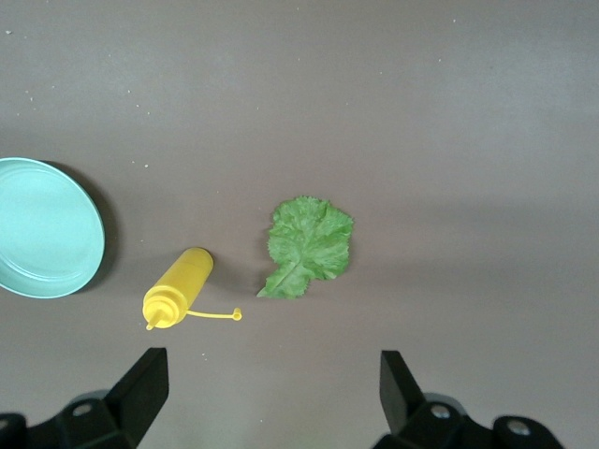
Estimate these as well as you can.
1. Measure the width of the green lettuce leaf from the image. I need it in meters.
~0.111 m
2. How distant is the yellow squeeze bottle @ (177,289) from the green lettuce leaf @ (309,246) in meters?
~0.184 m
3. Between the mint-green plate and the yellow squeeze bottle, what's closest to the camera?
the yellow squeeze bottle
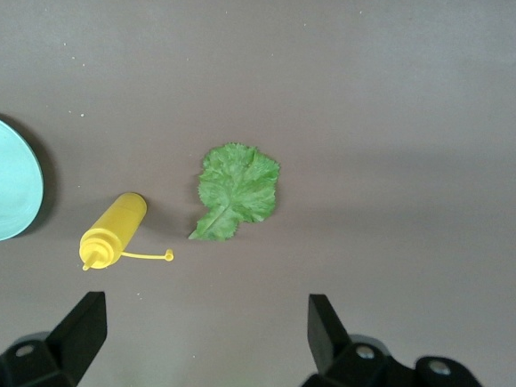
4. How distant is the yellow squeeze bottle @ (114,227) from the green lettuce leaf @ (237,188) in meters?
~0.178 m
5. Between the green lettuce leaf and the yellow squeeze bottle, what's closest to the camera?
the yellow squeeze bottle
